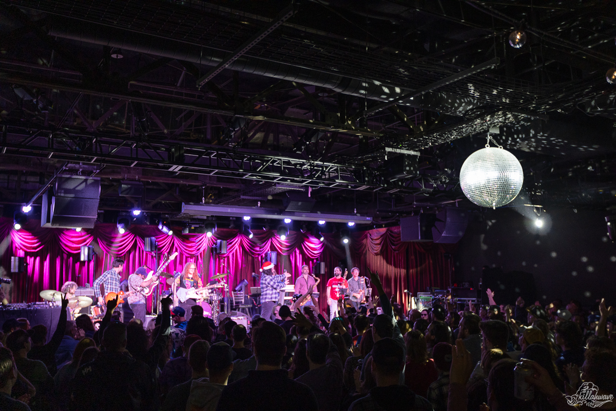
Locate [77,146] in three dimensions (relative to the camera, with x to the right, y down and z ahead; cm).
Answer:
(-378, -97, 778)

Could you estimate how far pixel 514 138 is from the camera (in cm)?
808

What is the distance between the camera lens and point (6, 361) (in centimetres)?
242

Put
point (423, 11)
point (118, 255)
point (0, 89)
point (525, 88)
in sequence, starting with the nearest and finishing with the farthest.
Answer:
point (423, 11) < point (525, 88) < point (0, 89) < point (118, 255)

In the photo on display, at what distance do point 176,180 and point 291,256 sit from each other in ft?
22.4

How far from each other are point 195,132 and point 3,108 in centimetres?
331

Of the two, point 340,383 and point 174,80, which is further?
point 174,80

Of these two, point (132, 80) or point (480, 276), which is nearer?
point (132, 80)

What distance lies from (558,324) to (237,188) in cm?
1070

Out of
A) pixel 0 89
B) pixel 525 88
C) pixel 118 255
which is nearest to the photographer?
pixel 525 88

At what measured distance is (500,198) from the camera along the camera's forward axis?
15.8 feet

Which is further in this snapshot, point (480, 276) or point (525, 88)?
point (480, 276)

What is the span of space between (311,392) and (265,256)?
15099 mm

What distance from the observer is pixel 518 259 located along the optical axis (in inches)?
562

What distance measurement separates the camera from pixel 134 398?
102 inches

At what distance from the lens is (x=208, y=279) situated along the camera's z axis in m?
16.3

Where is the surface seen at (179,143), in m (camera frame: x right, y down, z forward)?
(-2.27, -1.11, 8.40)

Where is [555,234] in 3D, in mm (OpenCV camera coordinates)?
(6952, 800, 13305)

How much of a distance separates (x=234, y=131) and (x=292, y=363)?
18.5 ft

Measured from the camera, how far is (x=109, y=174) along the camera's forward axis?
1060 centimetres

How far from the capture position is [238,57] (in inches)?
185

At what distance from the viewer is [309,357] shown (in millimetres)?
2947

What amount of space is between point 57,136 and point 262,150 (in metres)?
4.10
